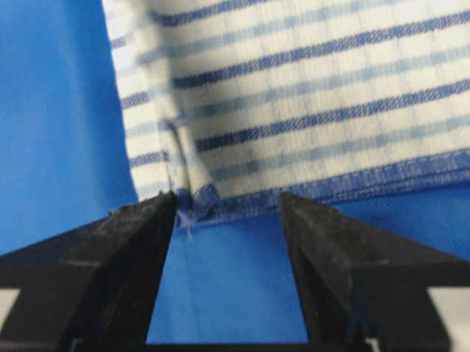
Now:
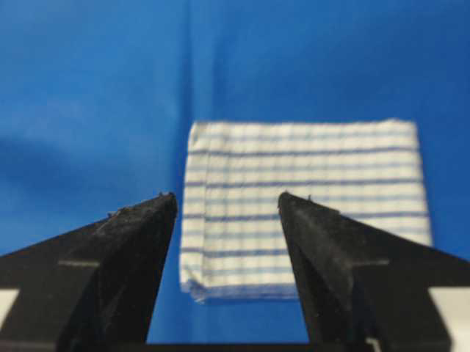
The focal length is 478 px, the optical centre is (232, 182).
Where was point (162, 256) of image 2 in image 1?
on the gripper
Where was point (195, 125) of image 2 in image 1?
out of view
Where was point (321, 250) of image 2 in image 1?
on the gripper
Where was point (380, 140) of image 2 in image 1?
out of view
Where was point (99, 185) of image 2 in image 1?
out of view
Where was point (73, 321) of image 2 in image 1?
on the gripper
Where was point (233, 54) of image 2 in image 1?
out of view
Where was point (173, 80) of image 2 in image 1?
out of view
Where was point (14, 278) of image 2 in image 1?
on the gripper
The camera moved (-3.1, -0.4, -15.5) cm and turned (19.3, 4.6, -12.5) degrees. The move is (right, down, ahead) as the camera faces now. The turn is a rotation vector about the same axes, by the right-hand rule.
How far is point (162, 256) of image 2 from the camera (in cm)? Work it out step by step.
In image 1: it moves with the camera, so can't triangulate
Depth by eye ≈ 13.7 cm
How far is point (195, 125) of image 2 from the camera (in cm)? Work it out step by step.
In image 1: out of view, so can't triangulate
Depth by eye ≈ 38.5 cm
